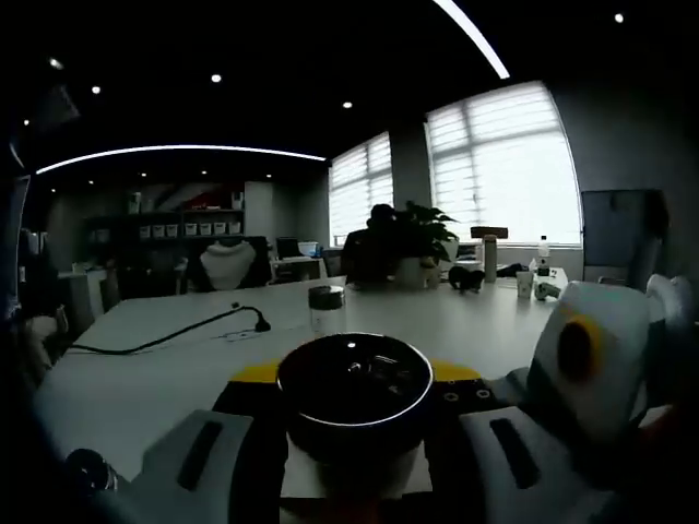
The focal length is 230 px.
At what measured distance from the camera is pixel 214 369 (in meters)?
0.285

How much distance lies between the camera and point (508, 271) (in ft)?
3.447

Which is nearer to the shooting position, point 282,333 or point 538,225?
point 282,333

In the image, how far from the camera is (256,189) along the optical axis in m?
4.822

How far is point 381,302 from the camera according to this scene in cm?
72.7

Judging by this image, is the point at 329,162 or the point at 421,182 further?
the point at 329,162

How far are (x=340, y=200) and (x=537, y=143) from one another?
3.407 m

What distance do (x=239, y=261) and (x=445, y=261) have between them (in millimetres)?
1015

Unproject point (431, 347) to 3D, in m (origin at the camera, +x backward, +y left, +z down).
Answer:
(-0.383, -0.136, 0.158)

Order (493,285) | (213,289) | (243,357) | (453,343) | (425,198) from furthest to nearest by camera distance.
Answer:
(425,198) > (213,289) > (493,285) > (453,343) > (243,357)

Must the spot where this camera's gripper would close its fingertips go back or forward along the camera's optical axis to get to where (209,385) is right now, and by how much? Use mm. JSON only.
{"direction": "forward", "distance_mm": 115}

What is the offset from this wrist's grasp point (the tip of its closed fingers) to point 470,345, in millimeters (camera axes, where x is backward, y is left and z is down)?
(-245, -211, 106)

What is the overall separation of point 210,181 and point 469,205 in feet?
16.550

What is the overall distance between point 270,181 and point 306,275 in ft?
9.604

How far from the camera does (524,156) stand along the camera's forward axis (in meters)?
1.694

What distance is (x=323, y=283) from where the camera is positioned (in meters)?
1.145

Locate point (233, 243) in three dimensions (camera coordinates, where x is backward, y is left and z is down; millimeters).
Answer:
(-1103, 664, -91)

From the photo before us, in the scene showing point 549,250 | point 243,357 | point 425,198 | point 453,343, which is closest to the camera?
point 243,357

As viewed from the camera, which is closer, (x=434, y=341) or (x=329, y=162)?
(x=434, y=341)

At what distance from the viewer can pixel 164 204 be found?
352.6cm

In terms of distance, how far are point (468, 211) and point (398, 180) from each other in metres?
1.112

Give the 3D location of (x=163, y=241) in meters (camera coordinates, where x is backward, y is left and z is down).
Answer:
(-3.214, 3.692, -0.366)

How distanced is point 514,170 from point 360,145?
8.527ft

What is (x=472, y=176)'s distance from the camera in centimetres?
222.1

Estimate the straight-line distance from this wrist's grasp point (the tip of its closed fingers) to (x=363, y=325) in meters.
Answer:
0.412

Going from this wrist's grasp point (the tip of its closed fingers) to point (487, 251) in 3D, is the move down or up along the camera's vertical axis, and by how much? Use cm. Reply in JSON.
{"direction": "up", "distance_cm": 9.5}

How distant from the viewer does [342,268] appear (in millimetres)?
1747
